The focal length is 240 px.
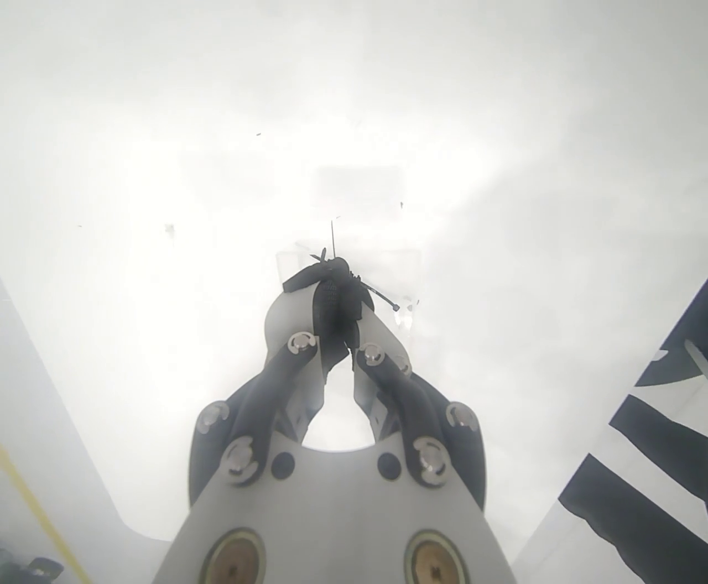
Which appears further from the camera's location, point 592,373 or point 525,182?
point 592,373

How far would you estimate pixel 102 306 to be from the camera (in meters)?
0.244

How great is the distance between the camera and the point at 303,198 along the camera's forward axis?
18.9 cm

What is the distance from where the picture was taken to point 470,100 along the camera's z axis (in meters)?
0.157

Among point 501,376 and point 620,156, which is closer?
point 620,156

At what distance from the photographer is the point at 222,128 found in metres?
0.176

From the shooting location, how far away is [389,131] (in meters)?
0.168

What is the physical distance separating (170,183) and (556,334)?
34.3 cm

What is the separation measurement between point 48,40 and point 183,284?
0.181 m

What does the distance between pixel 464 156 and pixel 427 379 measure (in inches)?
7.61

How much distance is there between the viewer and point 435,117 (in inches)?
6.38

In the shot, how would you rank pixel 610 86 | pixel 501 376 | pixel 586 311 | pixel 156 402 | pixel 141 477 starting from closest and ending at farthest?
1. pixel 610 86
2. pixel 586 311
3. pixel 501 376
4. pixel 156 402
5. pixel 141 477

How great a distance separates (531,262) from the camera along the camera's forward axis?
191 mm

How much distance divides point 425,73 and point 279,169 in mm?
113

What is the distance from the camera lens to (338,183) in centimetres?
18.3

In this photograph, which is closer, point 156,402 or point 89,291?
point 89,291

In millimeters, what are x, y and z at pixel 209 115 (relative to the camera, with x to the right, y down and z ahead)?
(-92, -123, 174)

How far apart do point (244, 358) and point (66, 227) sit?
19.2cm

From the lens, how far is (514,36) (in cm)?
14.4

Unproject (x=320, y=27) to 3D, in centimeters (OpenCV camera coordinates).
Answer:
(-1.2, -16.1, 15.1)

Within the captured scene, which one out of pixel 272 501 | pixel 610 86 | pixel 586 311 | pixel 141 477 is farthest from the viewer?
pixel 141 477

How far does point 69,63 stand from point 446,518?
0.321 metres

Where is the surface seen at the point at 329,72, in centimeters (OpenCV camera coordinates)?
(-0.7, -14.0, 15.9)
